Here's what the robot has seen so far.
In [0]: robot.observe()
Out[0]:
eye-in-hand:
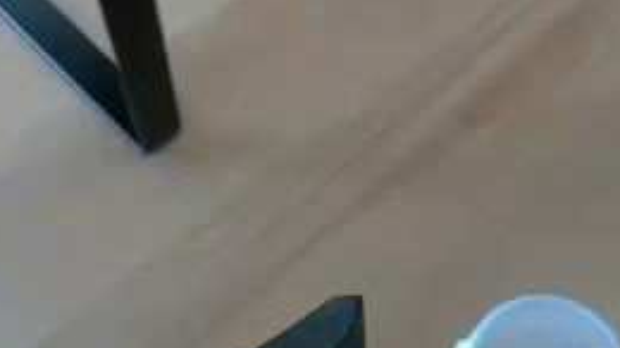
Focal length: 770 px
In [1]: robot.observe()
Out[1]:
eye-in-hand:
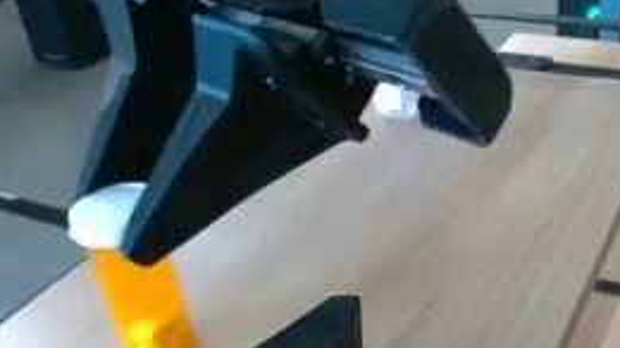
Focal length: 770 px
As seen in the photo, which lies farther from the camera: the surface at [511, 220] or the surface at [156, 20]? the surface at [511, 220]
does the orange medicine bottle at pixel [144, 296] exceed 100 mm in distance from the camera yes
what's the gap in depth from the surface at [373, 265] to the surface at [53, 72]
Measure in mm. 3073 mm
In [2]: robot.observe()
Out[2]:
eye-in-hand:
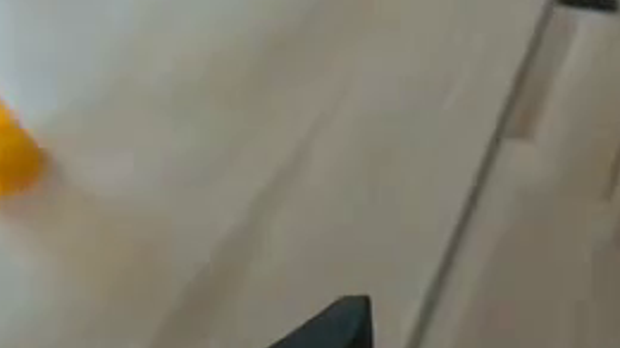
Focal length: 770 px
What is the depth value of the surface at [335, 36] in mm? 247 mm
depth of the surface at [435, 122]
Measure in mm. 219 mm
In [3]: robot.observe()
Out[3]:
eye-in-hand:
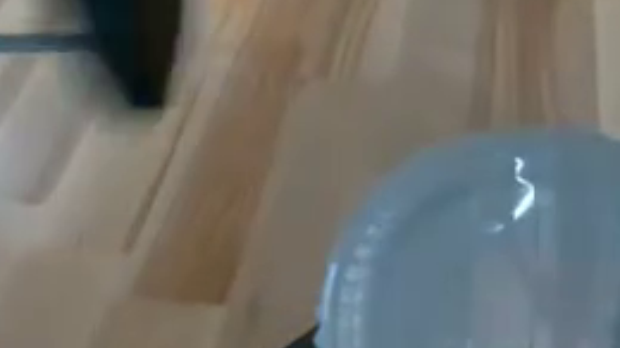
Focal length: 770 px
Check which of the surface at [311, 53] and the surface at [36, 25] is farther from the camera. the surface at [36, 25]
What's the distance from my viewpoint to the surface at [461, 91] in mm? 325 mm
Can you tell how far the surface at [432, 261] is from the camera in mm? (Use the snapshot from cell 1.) 298 mm
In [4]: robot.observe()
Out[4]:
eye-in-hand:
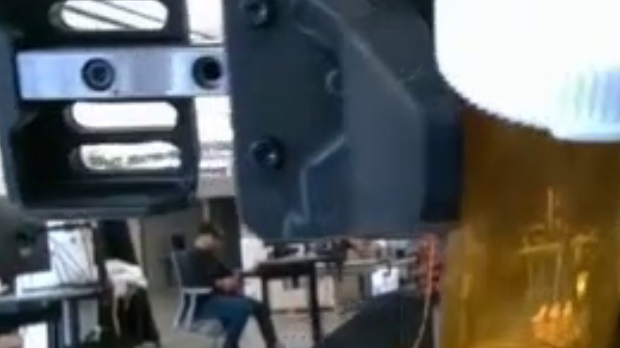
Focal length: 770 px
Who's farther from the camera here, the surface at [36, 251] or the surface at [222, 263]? the surface at [222, 263]
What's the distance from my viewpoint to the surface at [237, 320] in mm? 5739 mm
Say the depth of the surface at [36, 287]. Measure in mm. 4357 mm
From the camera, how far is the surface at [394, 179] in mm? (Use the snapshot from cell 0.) 195 mm
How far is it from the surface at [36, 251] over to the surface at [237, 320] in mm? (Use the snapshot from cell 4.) 1747 mm
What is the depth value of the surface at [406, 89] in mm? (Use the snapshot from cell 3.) 333 mm
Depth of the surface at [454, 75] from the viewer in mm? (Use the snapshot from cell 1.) 229 mm
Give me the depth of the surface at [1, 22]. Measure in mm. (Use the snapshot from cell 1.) 4073 mm
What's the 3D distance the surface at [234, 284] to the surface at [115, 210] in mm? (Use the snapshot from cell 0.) 33 mm
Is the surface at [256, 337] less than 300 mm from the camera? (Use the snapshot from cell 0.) yes
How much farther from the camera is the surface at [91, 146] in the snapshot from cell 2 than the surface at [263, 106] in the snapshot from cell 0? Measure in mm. 41 mm
